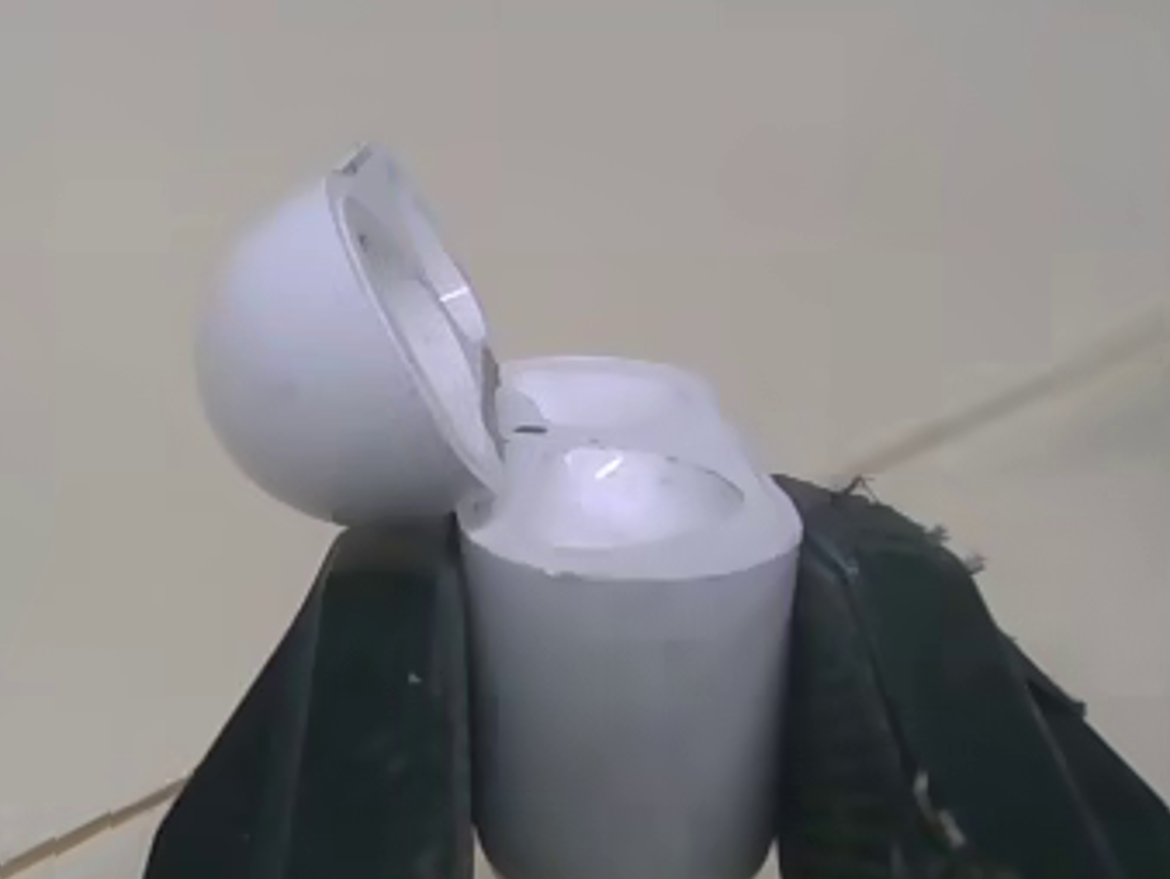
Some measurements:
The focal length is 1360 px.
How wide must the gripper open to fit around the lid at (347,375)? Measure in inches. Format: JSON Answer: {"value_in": 0.8}
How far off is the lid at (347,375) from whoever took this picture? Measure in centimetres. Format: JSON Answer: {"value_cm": 8.0}
